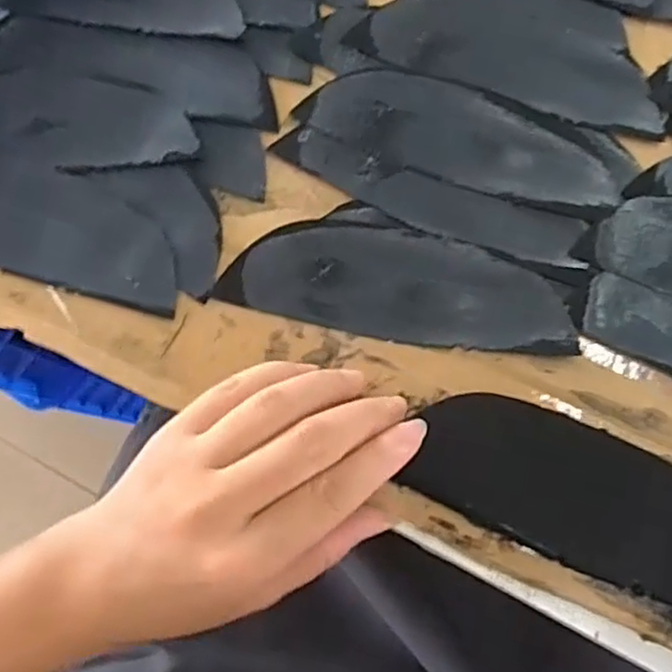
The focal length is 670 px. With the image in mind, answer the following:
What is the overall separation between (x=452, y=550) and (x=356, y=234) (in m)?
0.13

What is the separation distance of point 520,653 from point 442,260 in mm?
270

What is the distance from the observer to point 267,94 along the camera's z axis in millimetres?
304

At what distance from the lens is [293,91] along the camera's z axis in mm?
304

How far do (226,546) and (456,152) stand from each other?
18.6 centimetres

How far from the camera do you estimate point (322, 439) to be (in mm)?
239

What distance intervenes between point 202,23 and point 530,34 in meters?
0.16

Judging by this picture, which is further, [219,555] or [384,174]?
[384,174]

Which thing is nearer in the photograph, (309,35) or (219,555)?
(219,555)

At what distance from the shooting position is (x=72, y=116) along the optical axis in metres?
0.30

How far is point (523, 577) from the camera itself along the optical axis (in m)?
0.26

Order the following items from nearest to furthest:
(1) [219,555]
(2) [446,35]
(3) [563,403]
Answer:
(1) [219,555] < (3) [563,403] < (2) [446,35]

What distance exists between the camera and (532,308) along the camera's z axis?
10.93 inches

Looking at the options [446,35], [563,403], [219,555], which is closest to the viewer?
[219,555]

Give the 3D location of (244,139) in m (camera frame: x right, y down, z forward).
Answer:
(-0.041, -0.090, 0.301)

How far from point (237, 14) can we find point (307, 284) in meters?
0.14

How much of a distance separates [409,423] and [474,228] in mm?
91

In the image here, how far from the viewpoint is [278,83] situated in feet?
1.00

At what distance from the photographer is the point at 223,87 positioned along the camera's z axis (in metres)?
0.30

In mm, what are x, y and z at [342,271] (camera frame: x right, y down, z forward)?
(3, -29, 288)

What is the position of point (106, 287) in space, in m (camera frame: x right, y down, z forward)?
(-0.096, -0.022, 0.290)

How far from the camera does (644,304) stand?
278 millimetres

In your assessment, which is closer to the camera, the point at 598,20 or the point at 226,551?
the point at 226,551
